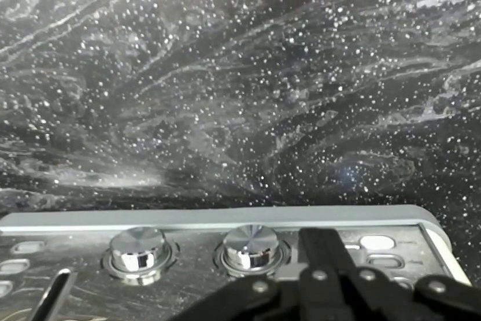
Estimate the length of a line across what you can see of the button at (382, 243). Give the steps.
Real size ≈ 1.7 cm
Edges: (359, 243), (395, 243)
Size in pixels = 395 − 359 = 36 px
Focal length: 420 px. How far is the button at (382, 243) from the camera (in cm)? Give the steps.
Distance = focal length × real size / size in pixels = 420 × 1.7 / 36 = 19.8 cm
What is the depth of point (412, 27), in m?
0.21
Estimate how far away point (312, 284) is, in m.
0.12
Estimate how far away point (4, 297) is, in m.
0.20
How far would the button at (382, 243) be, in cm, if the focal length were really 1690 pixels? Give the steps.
Distance = focal length × real size / size in pixels = 1690 × 1.7 / 36 = 79.8 cm
